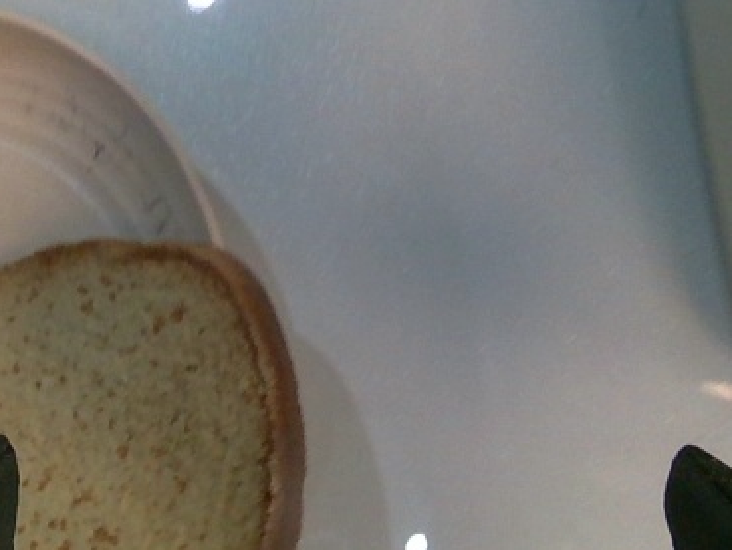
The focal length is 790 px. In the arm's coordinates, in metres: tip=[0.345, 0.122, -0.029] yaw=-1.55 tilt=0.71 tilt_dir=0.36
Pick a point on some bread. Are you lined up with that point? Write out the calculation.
Bread: at (131, 372)
Spot straight below the gripper: (432, 430)
Error right in the picture ≈ -0.074 m
Error up in the picture ≈ 0.016 m
Picture right, in the arm's axes = (cos(yaw), sin(yaw)) = (cos(-1.55), sin(-1.55)) = (0.021, -1.000)
Picture up, in the arm's axes = (-sin(yaw), cos(yaw)) = (1.000, 0.021)
Move = error right × picture right + error up × picture up = -0.074 × (0.021, -1.000) + 0.016 × (1.000, 0.021) = (0.014, 0.074) m
New position = tip + move = (0.345, 0.122) + (0.014, 0.074) = (0.359, 0.196) m
Distance to move = √(0.014² + 0.074²) = 0.075 m
Lined up (within 0.02 m)? 0.075 ≥ 0.02, so no
